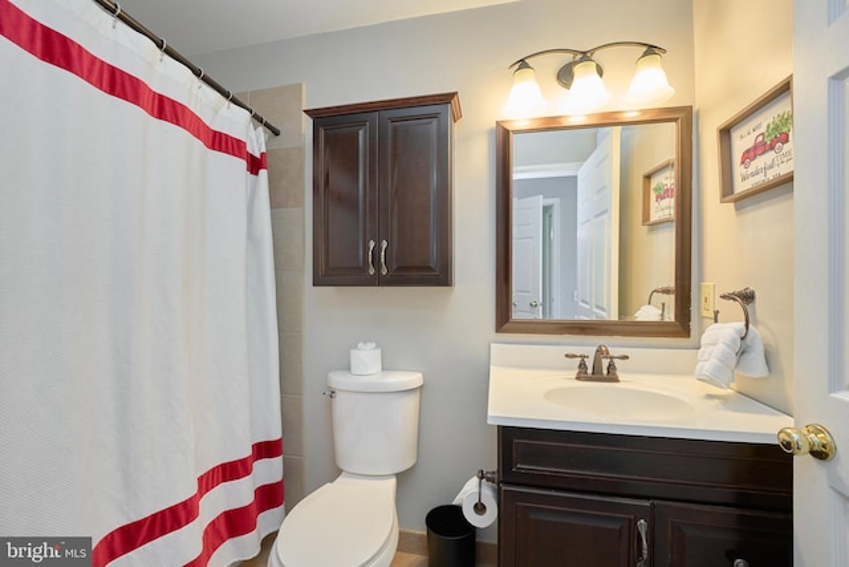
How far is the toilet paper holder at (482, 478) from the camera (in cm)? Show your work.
Opposite edges: (488, 471), (481, 515)
Physical span ≈ 13.8 cm
Span in the image = √((488 − 481)² + (515 − 471)²) = 45 px
Focal length ≈ 370 px
Depth = focal length × physical span ÷ span in the image = 370 × 13.8 ÷ 45 = 113.5 cm
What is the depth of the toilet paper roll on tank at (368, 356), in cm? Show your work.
Opposite edges: (365, 341), (365, 375)
Physical span ≈ 14.0 cm
Span in the image = 375 − 341 = 34 px
Depth = focal length × physical span ÷ span in the image = 370 × 14.0 ÷ 34 = 152.4 cm
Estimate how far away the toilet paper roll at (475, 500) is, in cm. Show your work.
Opposite edges: (458, 492), (497, 518)
Physical span ≈ 14.4 cm
Span in the image = √((497 − 458)² + (518 − 492)²) = 47 px
Depth = focal length × physical span ÷ span in the image = 370 × 14.4 ÷ 47 = 113.4 cm
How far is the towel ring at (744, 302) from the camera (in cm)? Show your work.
Opposite edges: (744, 288), (743, 339)
Physical span ≈ 15.6 cm
Span in the image = √((744 − 743)² + (339 − 288)²) = 51 px
Depth = focal length × physical span ÷ span in the image = 370 × 15.6 ÷ 51 = 113.2 cm
